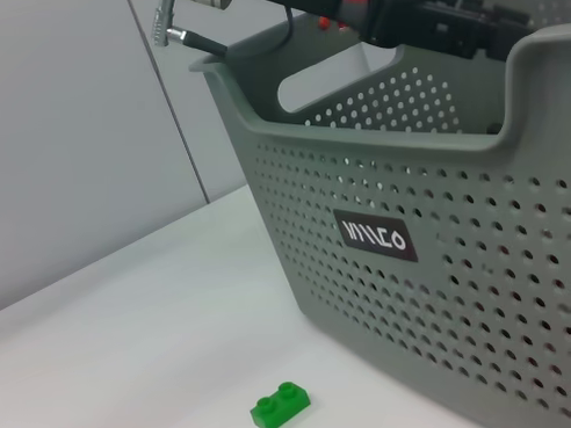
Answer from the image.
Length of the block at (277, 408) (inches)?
1.3 in.
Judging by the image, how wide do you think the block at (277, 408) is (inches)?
0.7 in.
